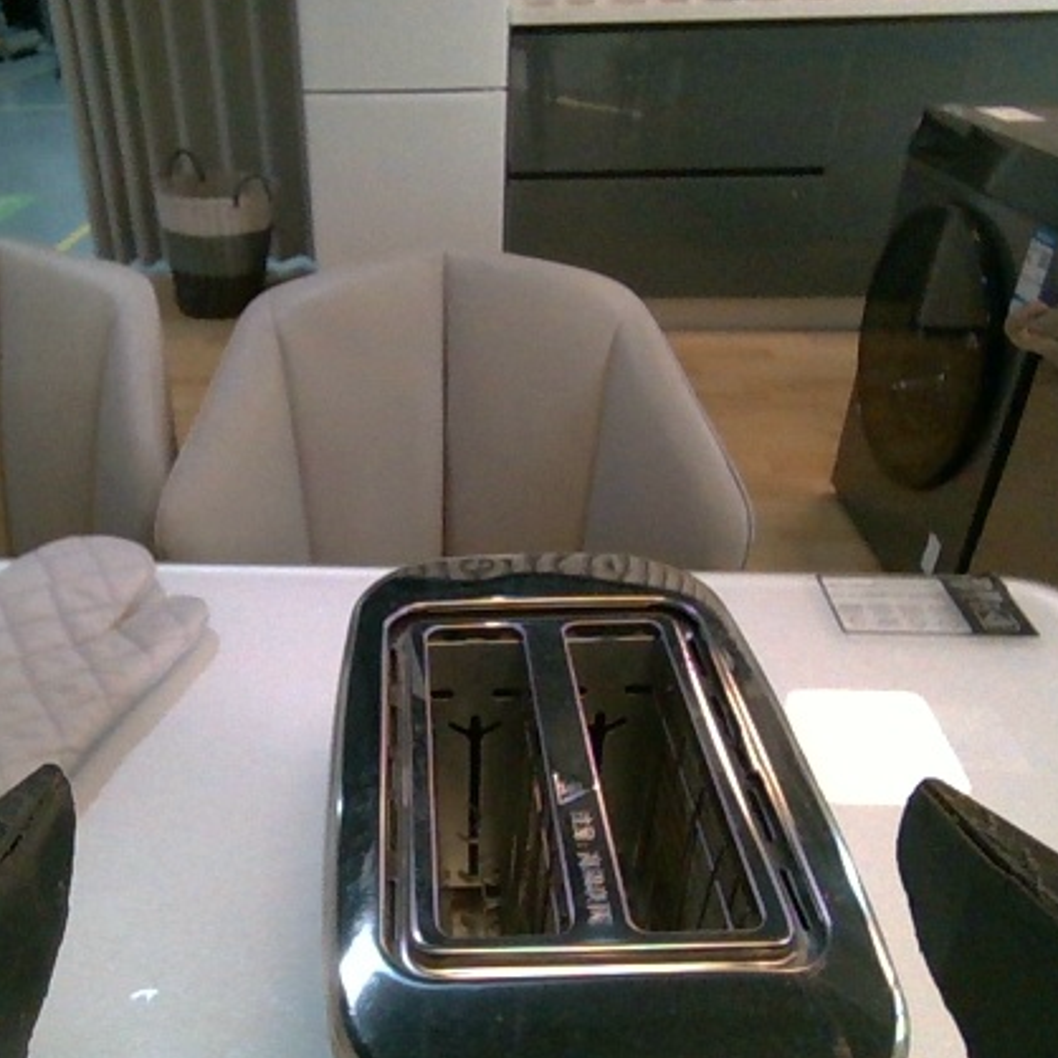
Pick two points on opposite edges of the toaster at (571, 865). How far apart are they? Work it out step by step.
Real size ≈ 14.9 cm
Endpoints: (327, 868), (850, 863)
Size in the image = √((850 - 327)² + (868 - 863)²) = 523 px
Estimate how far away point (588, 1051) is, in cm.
23.8
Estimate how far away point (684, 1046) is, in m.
0.239
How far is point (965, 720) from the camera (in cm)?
62.0
